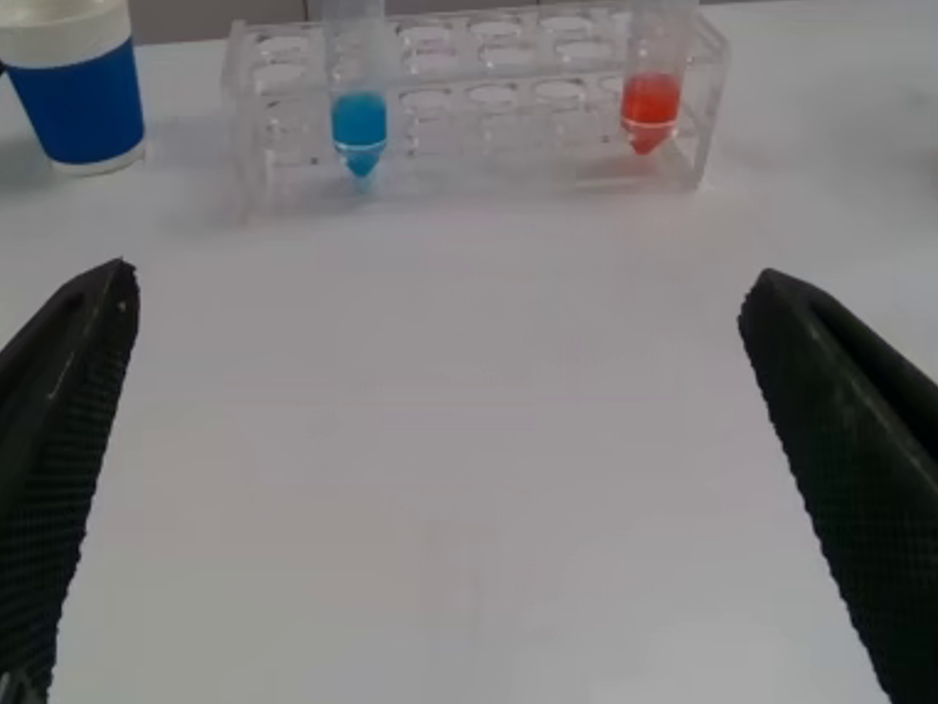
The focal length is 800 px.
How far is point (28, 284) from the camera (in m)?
0.383
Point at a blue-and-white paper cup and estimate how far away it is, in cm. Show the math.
Location: (87, 16)
Opposite edges: (14, 82), (134, 67)
Apparent size = sqrt((134 - 14)**2 + (82 - 67)**2) = 121 px
Real size ~ 6.2 cm
Distance = focal length * real size / apparent size = 800 * 6.2 / 121 = 41.0 cm
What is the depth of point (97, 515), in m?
0.277
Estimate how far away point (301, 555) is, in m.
0.259
